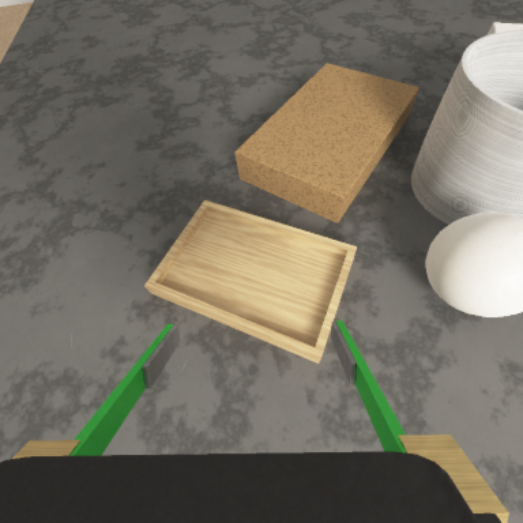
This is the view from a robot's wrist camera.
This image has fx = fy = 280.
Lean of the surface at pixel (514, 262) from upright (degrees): 60
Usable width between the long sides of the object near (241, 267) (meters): 0.079
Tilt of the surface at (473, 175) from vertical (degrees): 2
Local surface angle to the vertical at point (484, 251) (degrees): 54
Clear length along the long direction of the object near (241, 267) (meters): 0.125
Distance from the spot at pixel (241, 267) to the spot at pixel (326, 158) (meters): 0.118
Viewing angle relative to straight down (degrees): 30
